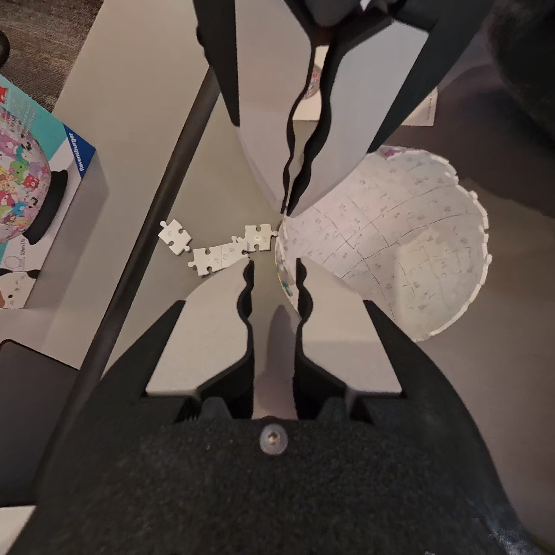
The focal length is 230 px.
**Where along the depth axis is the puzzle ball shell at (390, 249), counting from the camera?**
20.3 cm.

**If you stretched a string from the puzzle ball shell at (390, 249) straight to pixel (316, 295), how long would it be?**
13.8 cm.

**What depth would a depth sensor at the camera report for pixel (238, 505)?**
4.1 cm.

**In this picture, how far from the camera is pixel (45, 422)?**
23.6 cm.

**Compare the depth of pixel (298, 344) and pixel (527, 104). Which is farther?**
Pixel (527, 104).

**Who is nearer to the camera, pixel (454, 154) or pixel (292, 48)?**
Pixel (292, 48).

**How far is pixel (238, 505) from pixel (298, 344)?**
4.2 cm.

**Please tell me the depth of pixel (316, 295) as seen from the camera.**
9.7 cm.

